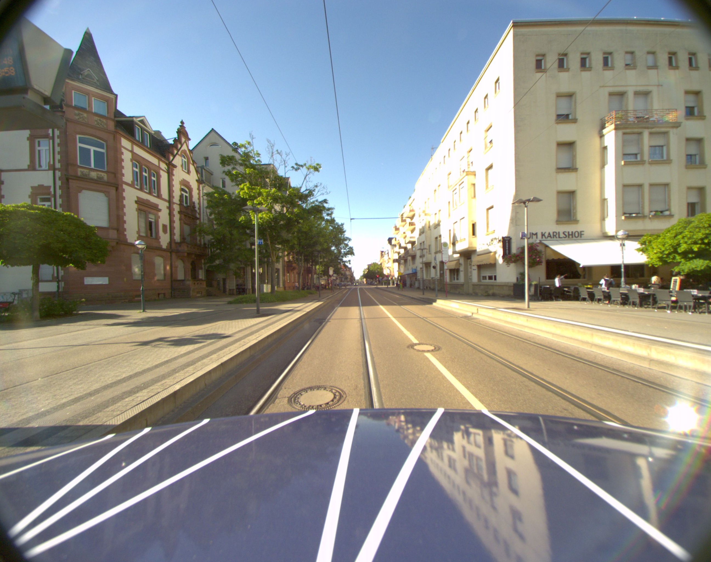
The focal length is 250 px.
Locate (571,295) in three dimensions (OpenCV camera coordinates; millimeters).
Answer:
(12917, 734, 14999)

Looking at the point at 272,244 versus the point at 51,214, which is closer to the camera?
the point at 51,214

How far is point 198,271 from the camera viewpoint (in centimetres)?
2863

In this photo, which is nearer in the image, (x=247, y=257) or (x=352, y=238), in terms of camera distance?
(x=247, y=257)

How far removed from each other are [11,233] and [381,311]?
1548 cm

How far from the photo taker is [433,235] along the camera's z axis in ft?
116

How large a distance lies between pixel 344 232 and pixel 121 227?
38.8 metres

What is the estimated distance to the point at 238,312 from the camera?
12743mm

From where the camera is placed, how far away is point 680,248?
10.8m

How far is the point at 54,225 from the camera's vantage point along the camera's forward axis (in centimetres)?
1086

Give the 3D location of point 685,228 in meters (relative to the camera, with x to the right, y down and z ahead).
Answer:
(13.99, -2.34, 10.63)

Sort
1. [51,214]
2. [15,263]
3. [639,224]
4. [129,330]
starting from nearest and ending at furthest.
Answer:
[129,330] < [15,263] < [51,214] < [639,224]

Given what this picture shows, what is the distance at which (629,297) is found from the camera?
11.1 meters

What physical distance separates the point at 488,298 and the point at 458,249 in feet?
25.5

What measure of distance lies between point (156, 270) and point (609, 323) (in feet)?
100

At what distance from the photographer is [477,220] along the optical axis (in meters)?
22.3

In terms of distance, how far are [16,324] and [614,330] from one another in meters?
22.2

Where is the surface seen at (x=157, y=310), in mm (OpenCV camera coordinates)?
(-12372, 1631, 15484)

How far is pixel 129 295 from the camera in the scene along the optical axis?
20.0 meters

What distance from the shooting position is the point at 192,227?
27659mm

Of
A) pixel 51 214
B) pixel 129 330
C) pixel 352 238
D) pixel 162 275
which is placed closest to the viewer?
pixel 129 330

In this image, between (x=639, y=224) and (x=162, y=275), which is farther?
(x=162, y=275)

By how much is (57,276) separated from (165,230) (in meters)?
8.33
